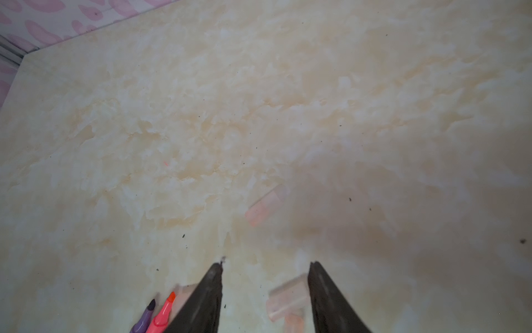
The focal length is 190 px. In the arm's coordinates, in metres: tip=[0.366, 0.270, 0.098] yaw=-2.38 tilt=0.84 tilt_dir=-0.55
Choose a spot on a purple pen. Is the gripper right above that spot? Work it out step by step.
Purple pen: at (145, 319)
Spot straight below the gripper: (287, 257)
Gap right in the picture ≈ -0.139 m
Gap up in the picture ≈ -0.053 m
Picture right, in the arm's axes = (cos(yaw), sin(yaw)) = (cos(-2.38), sin(-2.38)) = (-0.724, -0.690)
Picture up, in the arm's axes = (-sin(yaw), cos(yaw)) = (0.690, -0.724)
Move = gap right × picture right + gap up × picture up = -0.139 × (-0.724, -0.690) + (-0.053) × (0.690, -0.724) = (0.064, 0.134) m
Goal = tip + move = (0.366, 0.270) + (0.064, 0.134) = (0.430, 0.404) m
Length of the move = √(0.064² + 0.134²) = 0.148 m
Lined up (within 0.02 m)? 0.148 ≥ 0.02, so no
